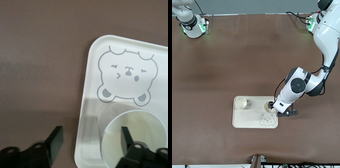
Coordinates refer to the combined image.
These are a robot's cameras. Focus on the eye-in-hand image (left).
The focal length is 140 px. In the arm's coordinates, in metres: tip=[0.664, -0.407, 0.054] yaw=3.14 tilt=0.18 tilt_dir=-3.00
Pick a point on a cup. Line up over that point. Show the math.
Cup: at (148, 136)
Going straight down, the gripper lands at: (88, 123)
Error right in the picture ≈ 0.080 m
Error up in the picture ≈ -0.012 m
Picture right, in the arm's axes = (cos(yaw), sin(yaw)) = (cos(3.14), sin(3.14)) = (-1.000, 0.002)
Picture up, in the arm's axes = (-sin(yaw), cos(yaw)) = (-0.002, -1.000)
Move = error right · picture right + error up · picture up = 0.080 · (-1.000, 0.002) + (-0.012) · (-0.002, -1.000) = (-0.080, 0.012) m
New position = tip + move = (0.664, -0.407) + (-0.080, 0.012) = (0.584, -0.395) m
Length of the move = √((-0.080)² + 0.012²) = 0.081 m
Lined up to begin with (within 0.02 m)? 0.081 ≥ 0.02, so no
